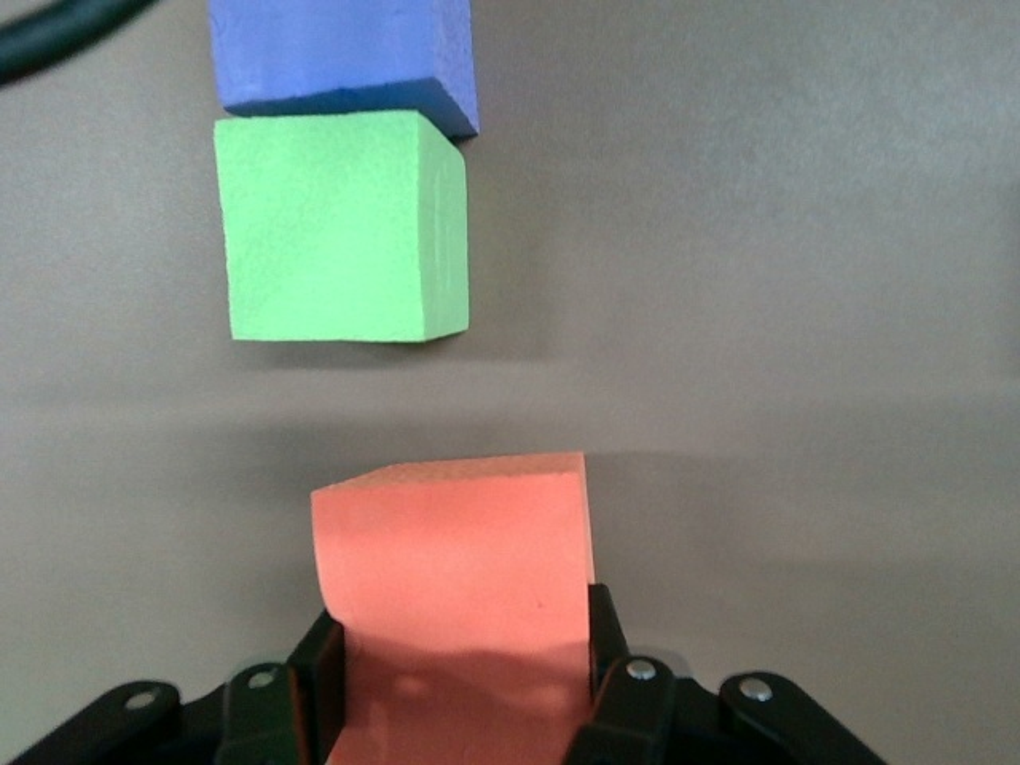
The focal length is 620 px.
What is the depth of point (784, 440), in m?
0.211
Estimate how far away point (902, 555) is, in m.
0.210
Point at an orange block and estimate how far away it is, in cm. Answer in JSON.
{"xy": [455, 564], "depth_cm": 12.5}
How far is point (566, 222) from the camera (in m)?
0.211
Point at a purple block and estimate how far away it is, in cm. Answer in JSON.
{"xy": [289, 56], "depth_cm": 15.5}
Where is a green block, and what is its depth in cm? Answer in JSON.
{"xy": [345, 207], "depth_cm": 15.8}
